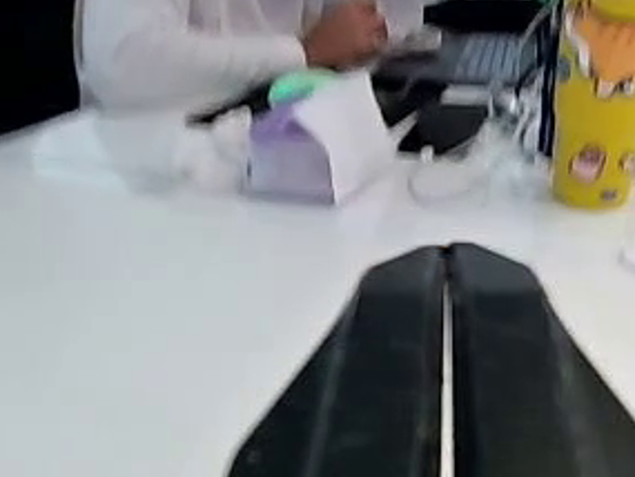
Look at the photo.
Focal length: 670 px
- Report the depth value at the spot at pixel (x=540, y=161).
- approx. 65.7 cm
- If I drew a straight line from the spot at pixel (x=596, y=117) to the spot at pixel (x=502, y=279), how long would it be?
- approx. 50.0 cm
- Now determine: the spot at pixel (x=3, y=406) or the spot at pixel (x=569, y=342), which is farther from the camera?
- the spot at pixel (x=3, y=406)
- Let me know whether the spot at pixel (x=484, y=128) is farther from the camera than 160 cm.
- no
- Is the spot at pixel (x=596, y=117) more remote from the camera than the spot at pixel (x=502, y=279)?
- yes
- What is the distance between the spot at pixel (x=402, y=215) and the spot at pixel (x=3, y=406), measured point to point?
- approx. 31.6 cm
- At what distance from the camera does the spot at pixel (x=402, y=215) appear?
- approx. 56.7 cm
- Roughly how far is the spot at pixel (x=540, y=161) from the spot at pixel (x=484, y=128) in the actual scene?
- approx. 12.5 cm
